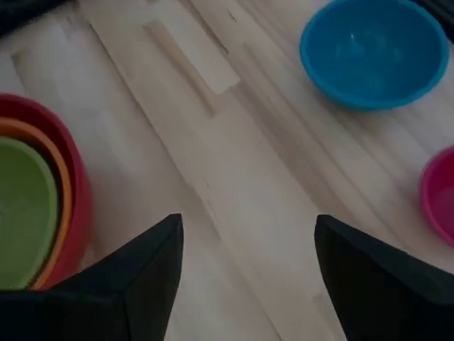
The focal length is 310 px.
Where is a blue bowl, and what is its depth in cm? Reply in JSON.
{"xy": [375, 48], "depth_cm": 37.8}
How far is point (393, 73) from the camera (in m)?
0.36
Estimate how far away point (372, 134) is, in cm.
37.0
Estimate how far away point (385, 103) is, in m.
0.31
